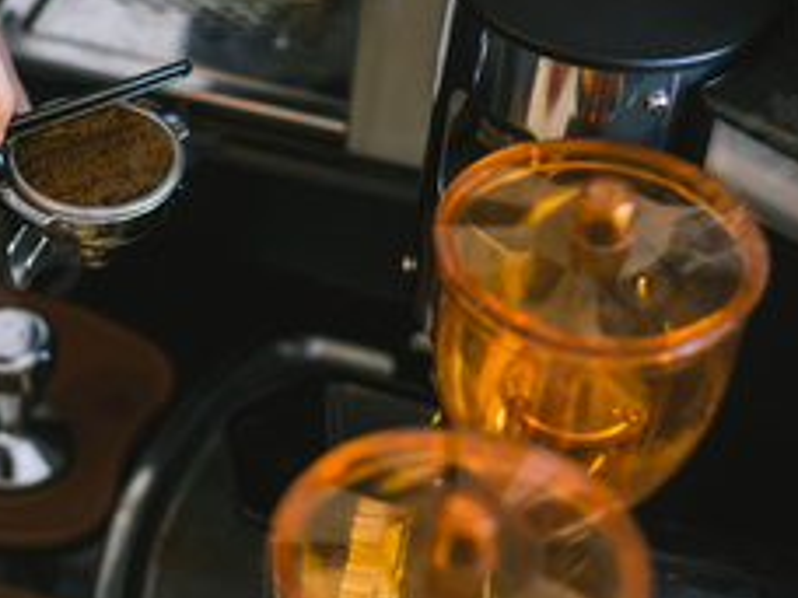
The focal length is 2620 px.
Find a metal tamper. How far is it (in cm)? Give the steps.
Location: (8, 403)
Opposite edges: (8, 309), (12, 487)
Span in the image = √((12 - 8)² + (487 - 309)²) = 178 px
True span ≈ 7.8 cm
Depth = focal length × true span / span in the image = 2620 × 7.8 / 178 = 114.8 cm
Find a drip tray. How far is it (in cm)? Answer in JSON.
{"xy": [232, 498], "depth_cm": 111.6}
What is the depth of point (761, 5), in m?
0.890
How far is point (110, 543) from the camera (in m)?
1.106
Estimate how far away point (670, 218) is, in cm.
81.9
